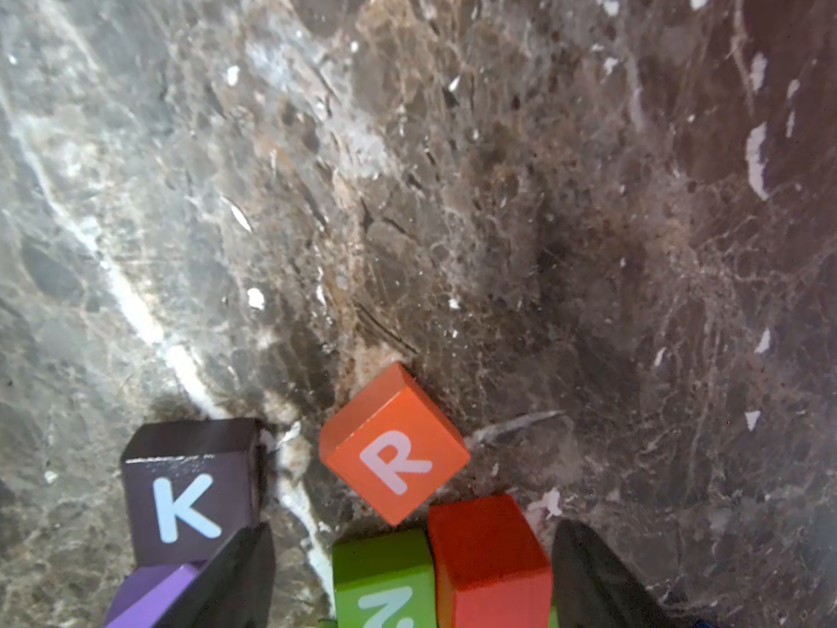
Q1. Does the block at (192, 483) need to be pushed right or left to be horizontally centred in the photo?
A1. right

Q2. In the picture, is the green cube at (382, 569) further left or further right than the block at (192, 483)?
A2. right

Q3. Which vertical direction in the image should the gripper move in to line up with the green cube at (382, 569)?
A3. down

